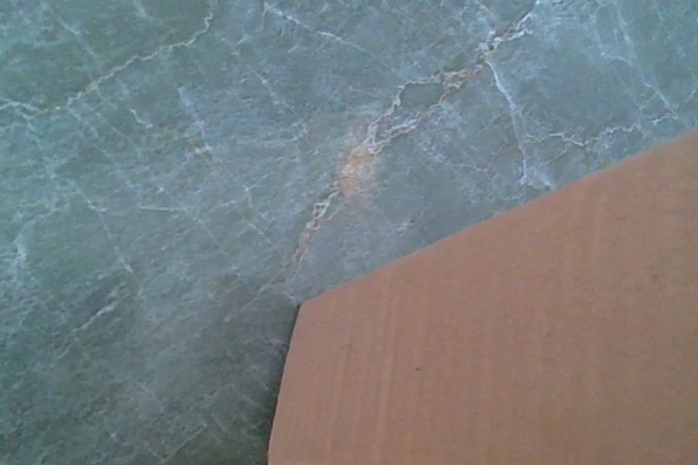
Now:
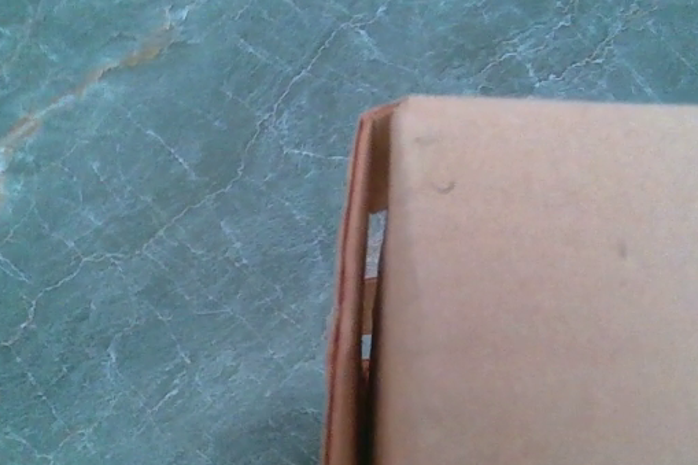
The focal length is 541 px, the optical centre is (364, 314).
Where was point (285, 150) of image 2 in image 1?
[267, 7]
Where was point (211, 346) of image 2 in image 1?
[161, 253]
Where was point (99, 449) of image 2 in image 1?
[1, 376]
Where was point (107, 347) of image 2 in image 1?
[13, 239]
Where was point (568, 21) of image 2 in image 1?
out of view
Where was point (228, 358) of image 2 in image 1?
[181, 271]
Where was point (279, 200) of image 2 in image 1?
[254, 75]
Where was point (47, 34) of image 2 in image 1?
out of view
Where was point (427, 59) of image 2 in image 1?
out of view
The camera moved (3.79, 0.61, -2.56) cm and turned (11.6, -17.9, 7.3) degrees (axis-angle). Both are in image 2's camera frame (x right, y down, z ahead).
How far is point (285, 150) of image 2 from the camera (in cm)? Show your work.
Match in image 1: (267, 7)
Lens distortion: small
Corrected for the turn = (267, 7) rotated by (-11.6, 17.9, -7.3) degrees = (411, 145)
Parallax in x = 411 − 285 = 126 px
Pixels from centre = 411 − 364 = 47 px
Depth = (focal length × move right − pixels from centre × move ahead) ÷ parallax = (541 × 3.79 − 47 × (-2.56)) ÷ 126 = (2050.39 − (-120.32)) ÷ 126 = 2170.71 ÷ 126 = 17.2 cm
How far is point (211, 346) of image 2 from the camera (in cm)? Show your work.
Match in image 1: (161, 253)
Lens distortion: small
Corrected for the turn = (161, 253) rotated by (-11.6, 17.9, -7.3) degrees = (340, 378)
Parallax in x = 340 − 211 = 129 px
Pixels from centre = 340 − 364 = -24 px
Depth = (focal length × move right − pixels from centre × move ahead) ÷ parallax = (541 × 3.79 − (-24) × (-2.56)) ÷ 129 = (2050.39 − 61.44) ÷ 129 = 1988.95 ÷ 129 = 15.4 cm
